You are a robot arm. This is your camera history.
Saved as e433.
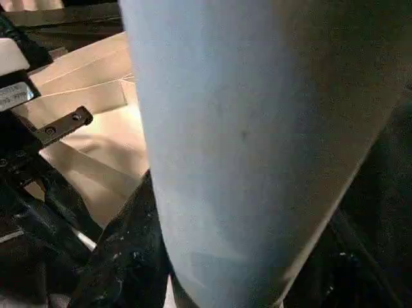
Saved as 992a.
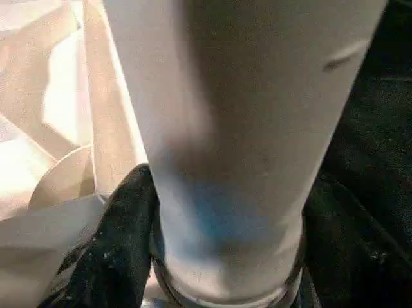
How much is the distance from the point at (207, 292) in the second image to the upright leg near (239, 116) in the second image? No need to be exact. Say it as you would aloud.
sixty-one millimetres
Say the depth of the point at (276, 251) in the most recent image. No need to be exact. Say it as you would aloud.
seventy-two millimetres
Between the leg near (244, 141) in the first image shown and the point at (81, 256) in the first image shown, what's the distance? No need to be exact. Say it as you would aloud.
one hundred seventy-three millimetres
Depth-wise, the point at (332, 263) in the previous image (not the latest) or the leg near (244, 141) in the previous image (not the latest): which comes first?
the leg near (244, 141) in the previous image (not the latest)
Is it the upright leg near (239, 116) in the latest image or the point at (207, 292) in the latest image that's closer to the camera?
the upright leg near (239, 116) in the latest image
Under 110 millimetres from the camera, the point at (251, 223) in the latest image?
yes
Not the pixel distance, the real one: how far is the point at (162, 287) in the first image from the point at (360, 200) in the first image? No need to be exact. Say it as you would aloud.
two hundred fifteen millimetres
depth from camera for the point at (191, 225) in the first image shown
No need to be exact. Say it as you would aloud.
sixty millimetres
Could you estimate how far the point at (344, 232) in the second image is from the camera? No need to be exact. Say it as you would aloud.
sixty-three millimetres
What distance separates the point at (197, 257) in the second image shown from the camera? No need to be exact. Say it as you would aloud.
seventy-three millimetres
